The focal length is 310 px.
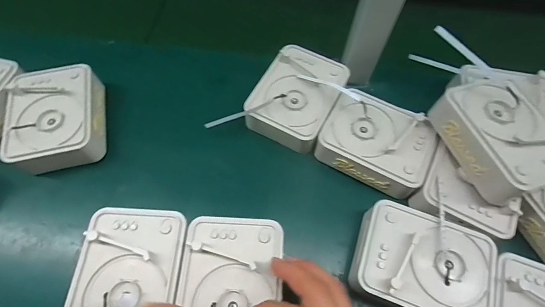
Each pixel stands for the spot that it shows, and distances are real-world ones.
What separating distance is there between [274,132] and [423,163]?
0.177 metres

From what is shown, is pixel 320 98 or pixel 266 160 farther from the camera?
pixel 266 160

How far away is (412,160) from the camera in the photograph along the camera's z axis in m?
0.351

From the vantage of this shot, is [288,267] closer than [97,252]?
Yes

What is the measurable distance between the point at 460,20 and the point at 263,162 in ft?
1.519

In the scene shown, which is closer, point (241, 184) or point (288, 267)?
point (288, 267)

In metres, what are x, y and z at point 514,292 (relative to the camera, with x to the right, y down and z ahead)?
(0.227, 0.131, 0.290)

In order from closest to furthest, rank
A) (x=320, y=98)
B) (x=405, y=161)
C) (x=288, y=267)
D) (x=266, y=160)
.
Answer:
(x=288, y=267) < (x=405, y=161) < (x=320, y=98) < (x=266, y=160)

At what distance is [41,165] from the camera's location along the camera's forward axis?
0.369 metres

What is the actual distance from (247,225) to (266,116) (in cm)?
12.9

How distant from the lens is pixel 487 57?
0.526 m

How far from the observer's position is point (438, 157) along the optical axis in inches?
13.88

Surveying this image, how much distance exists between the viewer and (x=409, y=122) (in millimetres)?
364

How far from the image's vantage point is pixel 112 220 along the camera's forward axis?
31.2 centimetres

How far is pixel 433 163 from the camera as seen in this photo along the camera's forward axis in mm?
350

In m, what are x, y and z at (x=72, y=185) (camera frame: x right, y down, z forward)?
(-0.245, 0.039, 0.378)

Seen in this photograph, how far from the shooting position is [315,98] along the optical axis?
0.386m

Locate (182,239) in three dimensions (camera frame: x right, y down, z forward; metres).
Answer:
(-0.090, 0.086, 0.307)

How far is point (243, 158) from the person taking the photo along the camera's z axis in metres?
0.427

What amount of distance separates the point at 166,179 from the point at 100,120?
107 mm

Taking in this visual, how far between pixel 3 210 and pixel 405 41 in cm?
70.8

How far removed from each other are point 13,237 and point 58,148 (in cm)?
11.4

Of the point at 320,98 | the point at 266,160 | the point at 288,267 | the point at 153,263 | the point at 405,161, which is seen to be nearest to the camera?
the point at 288,267
